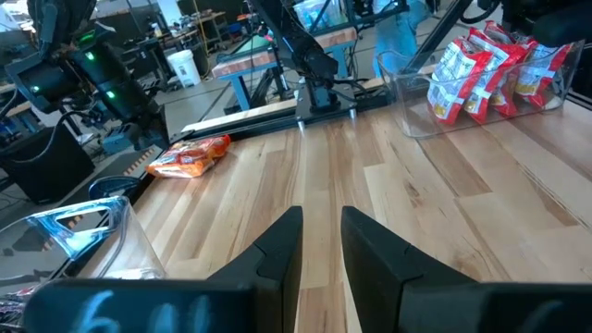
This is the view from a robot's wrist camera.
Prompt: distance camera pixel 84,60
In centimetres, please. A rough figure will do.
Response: 42 cm

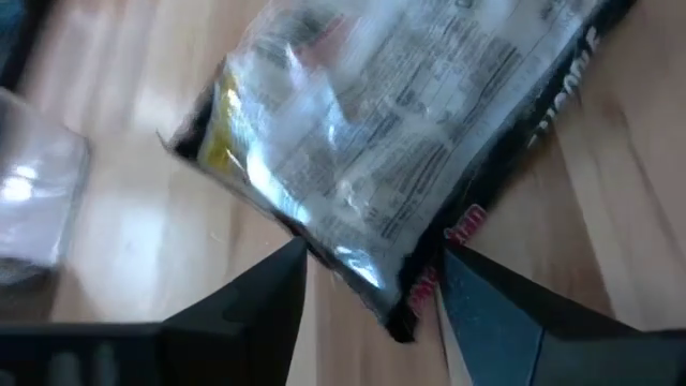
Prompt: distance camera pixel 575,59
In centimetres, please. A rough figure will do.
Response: 10 cm

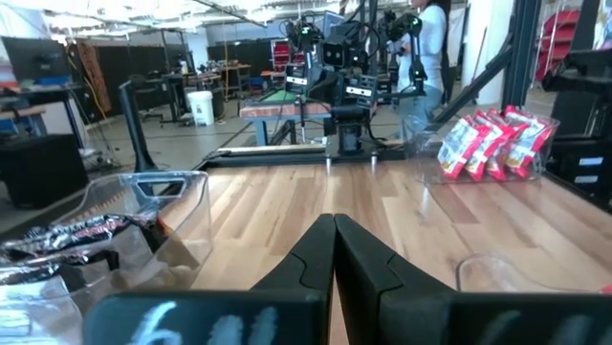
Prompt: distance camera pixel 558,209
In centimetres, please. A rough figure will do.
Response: 47 cm

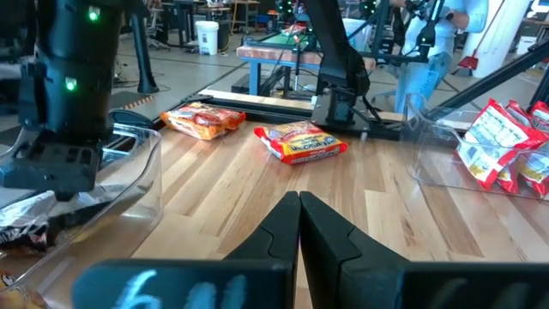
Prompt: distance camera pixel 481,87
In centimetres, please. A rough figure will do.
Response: 51 cm

